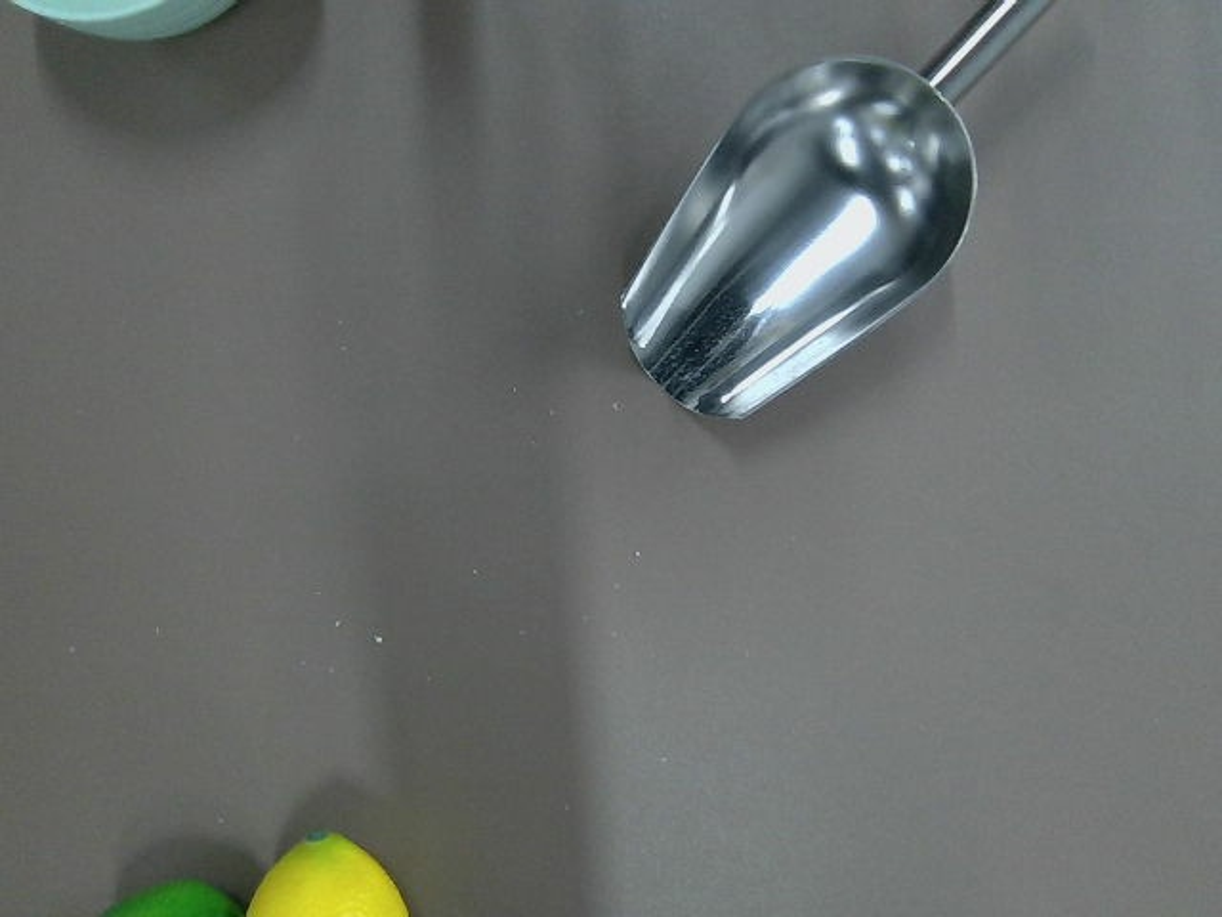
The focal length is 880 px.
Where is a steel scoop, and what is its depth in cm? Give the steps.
Pixel: (802, 237)
Endpoints: (743, 111), (946, 263)
Span in the image = √((946 − 743)² + (263 − 111)²) = 254 px
Physical span ≈ 9.6 cm
Distance from the camera = focal length × physical span ÷ span in the image = 880 × 9.6 ÷ 254 = 33.3 cm
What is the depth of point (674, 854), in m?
0.37
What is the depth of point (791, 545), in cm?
36.4
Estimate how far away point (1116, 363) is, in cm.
35.4
